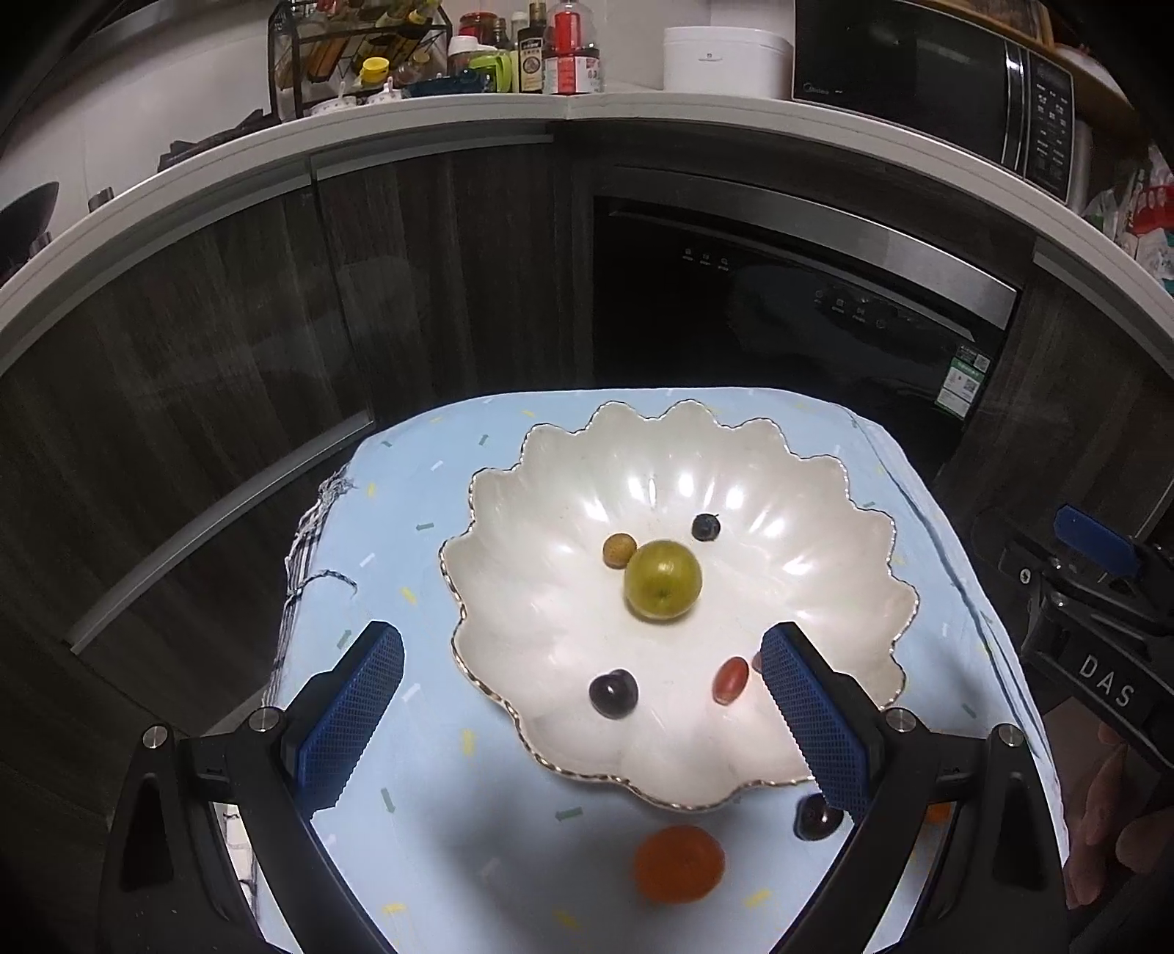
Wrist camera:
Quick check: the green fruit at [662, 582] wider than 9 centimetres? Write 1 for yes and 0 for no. 0
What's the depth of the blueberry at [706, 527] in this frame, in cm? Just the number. 31.6
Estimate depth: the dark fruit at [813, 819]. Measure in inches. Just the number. 6.7
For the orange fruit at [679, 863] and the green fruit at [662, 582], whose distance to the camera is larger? green fruit
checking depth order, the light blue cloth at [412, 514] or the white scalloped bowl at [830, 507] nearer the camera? white scalloped bowl
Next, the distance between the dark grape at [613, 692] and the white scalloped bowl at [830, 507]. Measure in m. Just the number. 0.200
